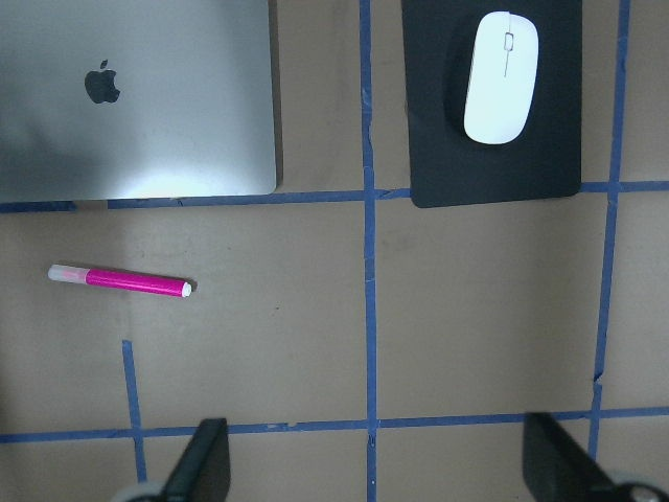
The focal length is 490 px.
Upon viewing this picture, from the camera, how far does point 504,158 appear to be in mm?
466

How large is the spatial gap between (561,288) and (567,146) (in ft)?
0.46

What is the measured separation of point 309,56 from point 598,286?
14.30 inches

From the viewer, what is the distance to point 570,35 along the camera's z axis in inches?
17.63

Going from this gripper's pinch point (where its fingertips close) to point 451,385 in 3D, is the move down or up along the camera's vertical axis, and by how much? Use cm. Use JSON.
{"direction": "down", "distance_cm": 8.3}

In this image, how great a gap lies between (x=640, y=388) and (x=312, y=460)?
14.09 inches

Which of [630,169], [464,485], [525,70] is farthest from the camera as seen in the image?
[464,485]

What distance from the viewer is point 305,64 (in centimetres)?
44.6

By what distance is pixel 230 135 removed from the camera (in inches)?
17.65

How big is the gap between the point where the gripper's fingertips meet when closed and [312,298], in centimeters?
32.9

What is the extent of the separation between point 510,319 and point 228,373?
11.59 inches

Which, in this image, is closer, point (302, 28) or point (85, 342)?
point (302, 28)

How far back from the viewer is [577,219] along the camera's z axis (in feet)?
1.57

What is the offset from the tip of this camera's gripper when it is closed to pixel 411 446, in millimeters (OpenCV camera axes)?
(68, 151, 360)

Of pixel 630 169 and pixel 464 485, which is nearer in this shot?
pixel 630 169

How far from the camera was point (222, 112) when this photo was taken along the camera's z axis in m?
0.45

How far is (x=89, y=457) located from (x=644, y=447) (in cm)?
59.8

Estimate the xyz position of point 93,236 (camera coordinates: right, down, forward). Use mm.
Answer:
(-235, -14, 471)

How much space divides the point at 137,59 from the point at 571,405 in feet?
1.80

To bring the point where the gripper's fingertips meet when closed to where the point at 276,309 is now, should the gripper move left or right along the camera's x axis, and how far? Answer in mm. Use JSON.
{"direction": "left", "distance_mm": 72}

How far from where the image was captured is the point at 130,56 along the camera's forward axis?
17.09 inches

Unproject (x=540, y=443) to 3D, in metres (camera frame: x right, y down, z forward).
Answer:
(0.056, 0.053, 0.132)

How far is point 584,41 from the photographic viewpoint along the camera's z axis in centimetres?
45.0

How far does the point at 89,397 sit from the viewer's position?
50.1cm

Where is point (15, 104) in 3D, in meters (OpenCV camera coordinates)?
(-0.292, -0.133, 0.438)

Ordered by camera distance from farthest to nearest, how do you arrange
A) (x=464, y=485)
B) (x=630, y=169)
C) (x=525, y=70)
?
1. (x=464, y=485)
2. (x=630, y=169)
3. (x=525, y=70)

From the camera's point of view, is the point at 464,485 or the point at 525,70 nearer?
the point at 525,70
